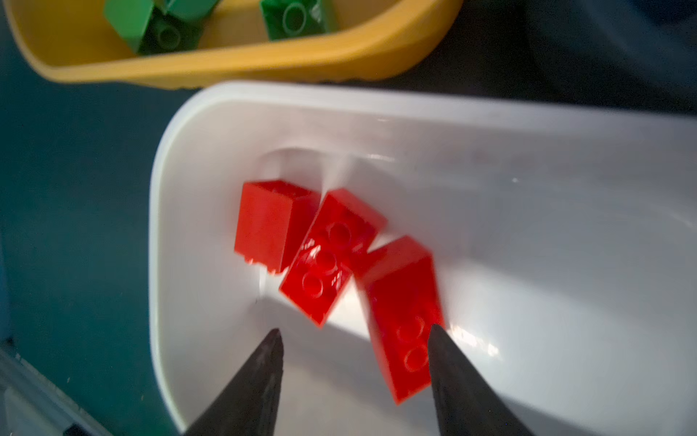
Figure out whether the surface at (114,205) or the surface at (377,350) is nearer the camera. The surface at (377,350).
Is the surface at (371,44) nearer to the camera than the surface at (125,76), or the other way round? The surface at (371,44).
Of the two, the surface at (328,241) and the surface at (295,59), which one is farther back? The surface at (328,241).
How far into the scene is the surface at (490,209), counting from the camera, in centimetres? 11.8 cm.
